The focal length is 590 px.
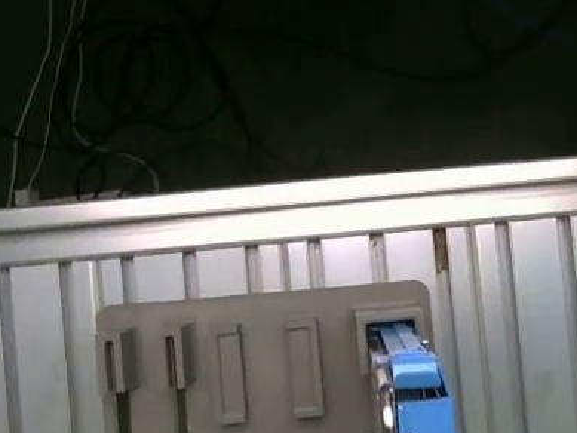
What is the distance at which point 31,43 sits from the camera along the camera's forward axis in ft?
4.27

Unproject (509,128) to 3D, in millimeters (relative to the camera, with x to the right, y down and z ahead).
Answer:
(457, -183, 1178)

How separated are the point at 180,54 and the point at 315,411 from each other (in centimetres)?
104.7

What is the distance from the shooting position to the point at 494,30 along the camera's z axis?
1186 mm

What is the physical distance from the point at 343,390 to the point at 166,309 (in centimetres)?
11.9

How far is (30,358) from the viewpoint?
15.13 inches

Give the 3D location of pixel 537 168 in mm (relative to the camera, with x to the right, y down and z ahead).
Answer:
(158, -31, 358)

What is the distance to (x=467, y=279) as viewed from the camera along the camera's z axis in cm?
36.1

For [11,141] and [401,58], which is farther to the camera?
[11,141]

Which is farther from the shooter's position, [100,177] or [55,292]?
[100,177]

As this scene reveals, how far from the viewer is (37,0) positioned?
1305 mm

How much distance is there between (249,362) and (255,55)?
3.200ft

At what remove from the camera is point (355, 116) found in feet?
3.97

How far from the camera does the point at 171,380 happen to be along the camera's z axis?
0.35 meters

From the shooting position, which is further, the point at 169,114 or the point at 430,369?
the point at 169,114

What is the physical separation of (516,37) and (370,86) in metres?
0.32

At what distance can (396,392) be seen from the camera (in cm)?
20.7

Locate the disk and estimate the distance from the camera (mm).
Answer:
(413, 386), 205 mm
